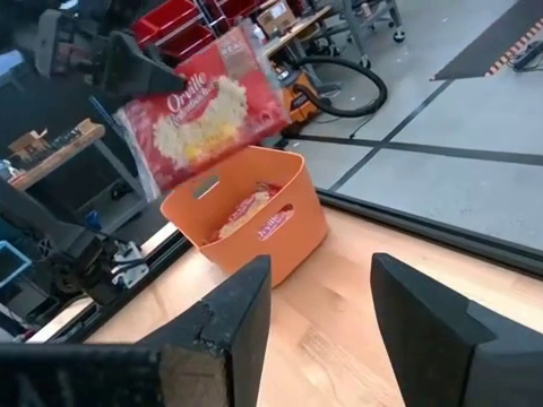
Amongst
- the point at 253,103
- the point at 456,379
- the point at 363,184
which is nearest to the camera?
the point at 456,379

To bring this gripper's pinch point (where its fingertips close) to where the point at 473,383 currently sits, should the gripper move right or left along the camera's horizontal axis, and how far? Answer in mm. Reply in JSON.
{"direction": "right", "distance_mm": 17}

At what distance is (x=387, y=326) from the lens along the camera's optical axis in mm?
90

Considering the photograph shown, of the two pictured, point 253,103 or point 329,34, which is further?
point 329,34

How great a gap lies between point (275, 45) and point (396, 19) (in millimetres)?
1536

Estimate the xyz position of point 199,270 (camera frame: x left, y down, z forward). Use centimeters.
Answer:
(12.5, 11.8, 64.4)

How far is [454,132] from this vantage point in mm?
2042

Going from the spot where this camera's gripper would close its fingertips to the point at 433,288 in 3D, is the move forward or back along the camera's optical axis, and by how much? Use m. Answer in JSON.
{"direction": "back", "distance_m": 0.031}

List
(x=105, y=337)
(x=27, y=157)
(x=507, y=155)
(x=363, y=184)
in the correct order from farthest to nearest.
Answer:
(x=27, y=157), (x=363, y=184), (x=507, y=155), (x=105, y=337)

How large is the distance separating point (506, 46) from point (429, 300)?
3.126 m

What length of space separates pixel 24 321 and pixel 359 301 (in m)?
2.806

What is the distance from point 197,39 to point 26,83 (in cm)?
180.9

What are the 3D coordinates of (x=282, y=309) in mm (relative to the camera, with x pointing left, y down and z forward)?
(-14, 135, 464)

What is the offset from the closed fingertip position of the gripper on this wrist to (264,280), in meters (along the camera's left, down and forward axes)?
(0.016, -0.001, -0.023)

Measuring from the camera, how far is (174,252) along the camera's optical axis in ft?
2.351

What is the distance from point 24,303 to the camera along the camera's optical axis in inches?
98.48

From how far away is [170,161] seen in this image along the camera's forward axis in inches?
15.26

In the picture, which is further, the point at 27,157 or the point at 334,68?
the point at 334,68

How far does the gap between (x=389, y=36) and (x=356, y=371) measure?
430.0 cm

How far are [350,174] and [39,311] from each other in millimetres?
2319

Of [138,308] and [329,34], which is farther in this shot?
[329,34]

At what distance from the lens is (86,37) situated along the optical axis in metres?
0.342

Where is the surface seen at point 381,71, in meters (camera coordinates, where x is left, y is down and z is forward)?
(-1.028, -1.226, 3.364)

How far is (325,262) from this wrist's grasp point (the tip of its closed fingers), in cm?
38.9

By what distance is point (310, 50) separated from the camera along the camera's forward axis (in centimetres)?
359.0

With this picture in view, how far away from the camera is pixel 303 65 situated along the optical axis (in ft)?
10.846

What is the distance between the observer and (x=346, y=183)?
2.207 meters
